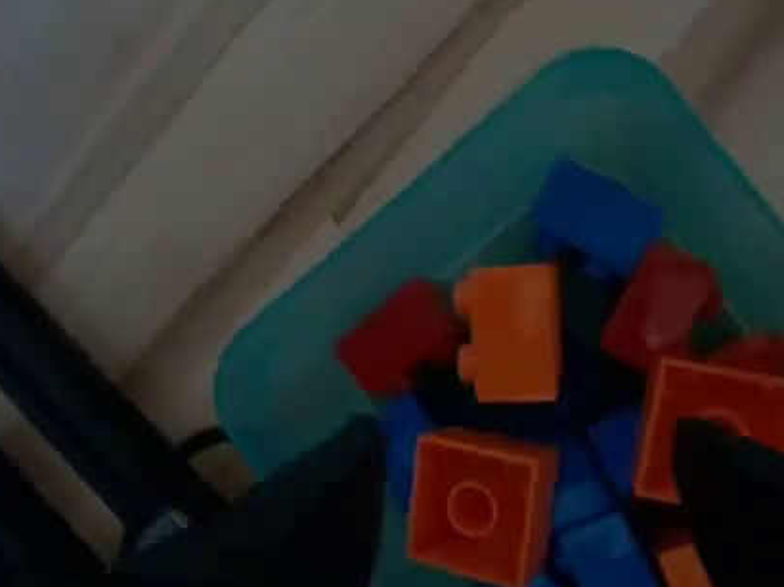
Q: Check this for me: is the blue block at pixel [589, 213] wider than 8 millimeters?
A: yes
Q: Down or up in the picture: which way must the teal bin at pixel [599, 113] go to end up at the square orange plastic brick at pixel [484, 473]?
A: down
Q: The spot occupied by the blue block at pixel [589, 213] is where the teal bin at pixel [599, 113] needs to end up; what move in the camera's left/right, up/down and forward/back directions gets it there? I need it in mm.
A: 0 left; 21 down; 13 forward
